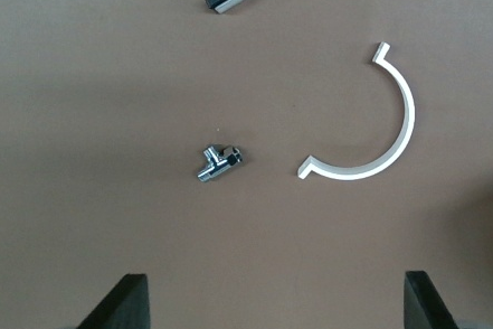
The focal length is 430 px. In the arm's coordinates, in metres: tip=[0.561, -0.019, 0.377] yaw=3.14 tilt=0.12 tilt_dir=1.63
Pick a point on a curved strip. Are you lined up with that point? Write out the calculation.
Curved strip: pixel (341, 174)
Where the gripper would land: (295, 103)
Gap right in the picture: about 0.055 m
Gap up in the picture: about -0.089 m
Picture right, in the arm's axes = (cos(yaw), sin(yaw)) = (cos(3.14), sin(3.14)) = (-1.000, 0.002)
Picture up, in the arm's axes = (-sin(yaw), cos(yaw)) = (-0.002, -1.000)
Move = gap right * picture right + gap up * picture up = 0.055 * (-1.000, 0.002) + (-0.089) * (-0.002, -1.000) = (-0.055, 0.089) m
Goal = tip + move = (0.561, -0.019) + (-0.055, 0.089) = (0.506, 0.070) m
Length of the move = sqrt((-0.055)^2 + 0.089^2) = 0.105 m
Lined up (within 0.02 m)? 0.105 >= 0.02, so no
